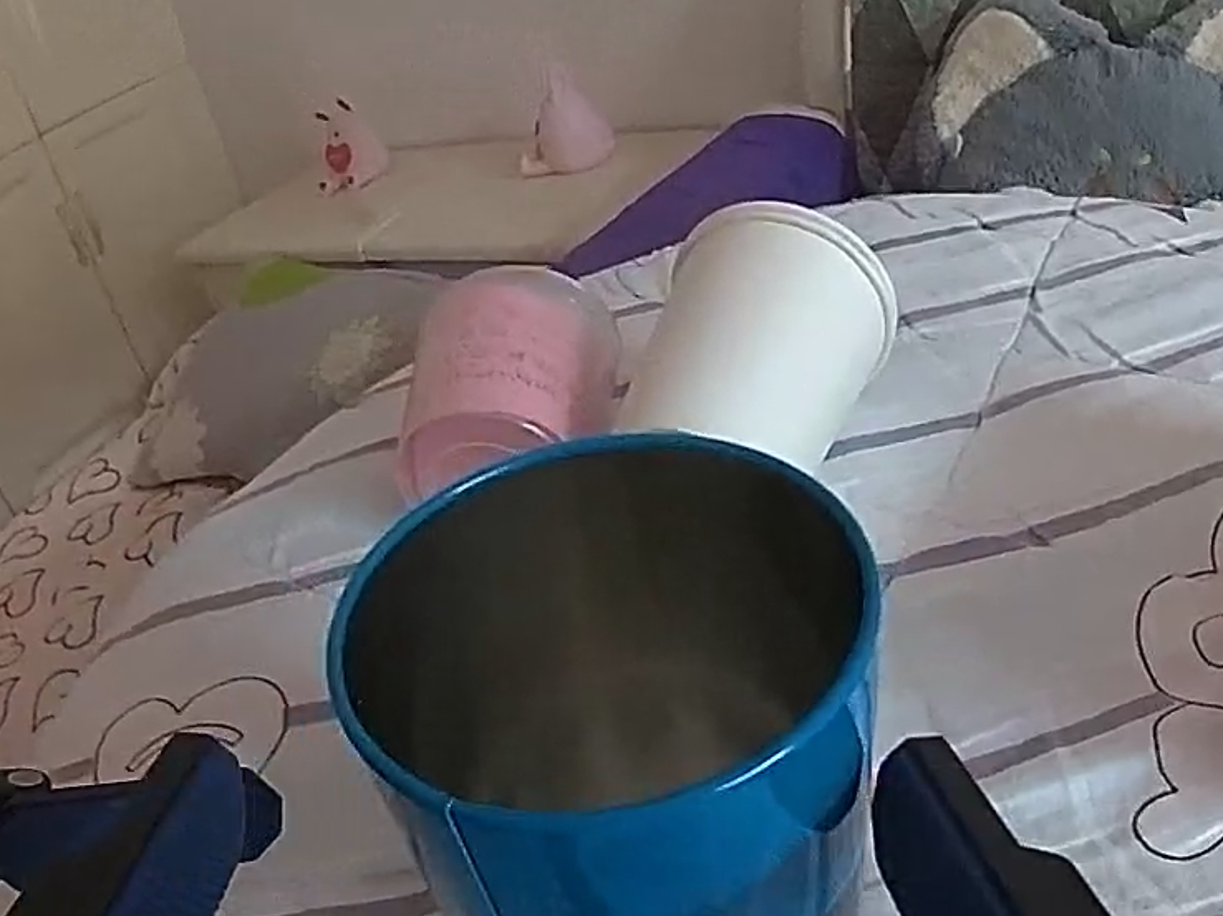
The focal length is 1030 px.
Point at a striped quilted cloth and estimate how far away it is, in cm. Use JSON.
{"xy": [1082, 462], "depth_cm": 26.9}
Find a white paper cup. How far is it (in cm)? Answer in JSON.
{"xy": [779, 320], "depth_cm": 27.2}
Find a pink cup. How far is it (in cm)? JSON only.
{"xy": [511, 350], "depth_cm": 29.6}
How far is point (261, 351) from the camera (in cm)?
124.3
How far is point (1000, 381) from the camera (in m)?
0.312
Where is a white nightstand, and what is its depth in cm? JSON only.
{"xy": [448, 201], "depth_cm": 140.0}
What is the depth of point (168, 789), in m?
0.100
